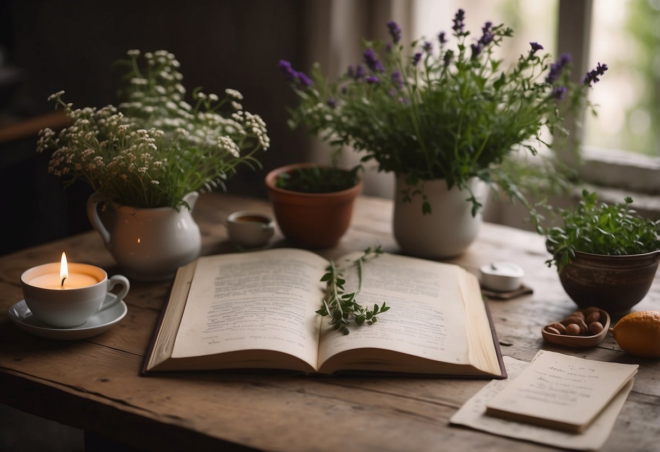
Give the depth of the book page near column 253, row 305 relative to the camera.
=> 116.0cm.
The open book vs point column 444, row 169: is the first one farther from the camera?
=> No.
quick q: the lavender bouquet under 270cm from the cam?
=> Yes.
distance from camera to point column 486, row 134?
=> 127.8cm.
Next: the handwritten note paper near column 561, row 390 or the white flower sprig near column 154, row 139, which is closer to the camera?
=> The handwritten note paper.
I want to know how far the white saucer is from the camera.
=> 112.7cm.
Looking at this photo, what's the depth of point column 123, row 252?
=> 128.8cm.
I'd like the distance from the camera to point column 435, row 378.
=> 108.3cm.
